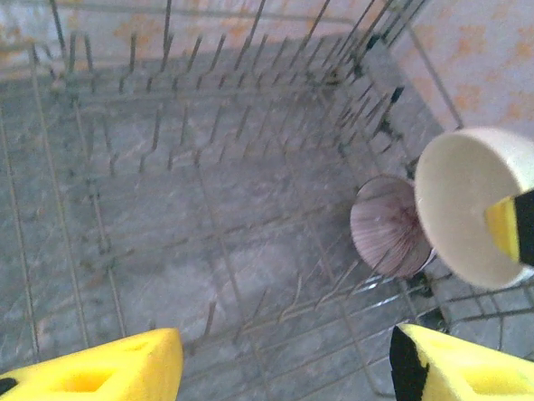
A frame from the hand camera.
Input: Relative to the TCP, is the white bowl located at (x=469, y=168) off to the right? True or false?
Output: True.
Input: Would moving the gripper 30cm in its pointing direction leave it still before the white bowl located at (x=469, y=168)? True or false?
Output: False.
